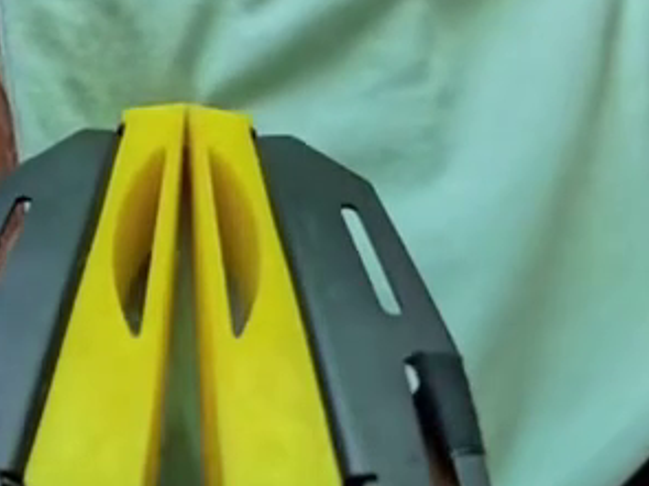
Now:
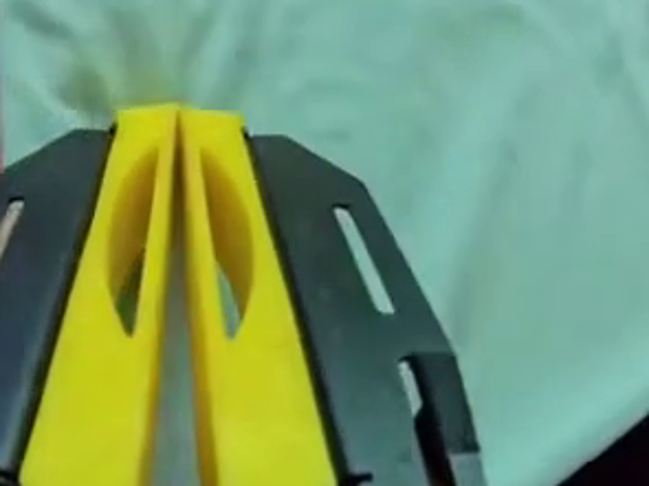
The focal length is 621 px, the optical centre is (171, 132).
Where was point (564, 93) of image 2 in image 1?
[569, 24]
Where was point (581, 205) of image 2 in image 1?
[619, 123]
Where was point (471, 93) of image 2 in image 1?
[473, 31]
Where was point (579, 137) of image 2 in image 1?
[597, 62]
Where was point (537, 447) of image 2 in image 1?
[647, 366]
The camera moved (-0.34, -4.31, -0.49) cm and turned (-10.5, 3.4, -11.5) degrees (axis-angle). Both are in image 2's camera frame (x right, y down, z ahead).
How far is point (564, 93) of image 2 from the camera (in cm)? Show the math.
Same point in image 1: (569, 24)
Lens distortion: too large to triangulate
Depth: about 27.2 cm
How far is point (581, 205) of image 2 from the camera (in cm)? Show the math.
Same point in image 1: (619, 123)
Lens distortion: too large to triangulate
Depth: about 25.3 cm
